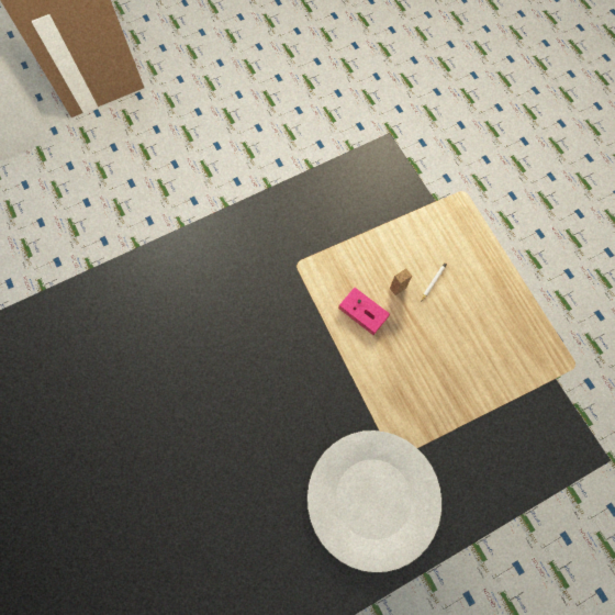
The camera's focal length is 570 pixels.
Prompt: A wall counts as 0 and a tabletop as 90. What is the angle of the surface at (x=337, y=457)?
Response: About 76°.

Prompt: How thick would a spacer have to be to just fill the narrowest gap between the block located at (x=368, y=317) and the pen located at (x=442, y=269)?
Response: About 7 cm.

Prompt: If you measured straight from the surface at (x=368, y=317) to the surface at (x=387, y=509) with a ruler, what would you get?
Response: About 35 cm.

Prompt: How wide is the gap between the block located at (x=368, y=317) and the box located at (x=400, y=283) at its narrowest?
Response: About 4 cm.

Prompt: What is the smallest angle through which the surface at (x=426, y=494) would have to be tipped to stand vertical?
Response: About 76°.

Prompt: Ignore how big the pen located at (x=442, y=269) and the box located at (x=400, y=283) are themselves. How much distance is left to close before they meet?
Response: About 3 cm.

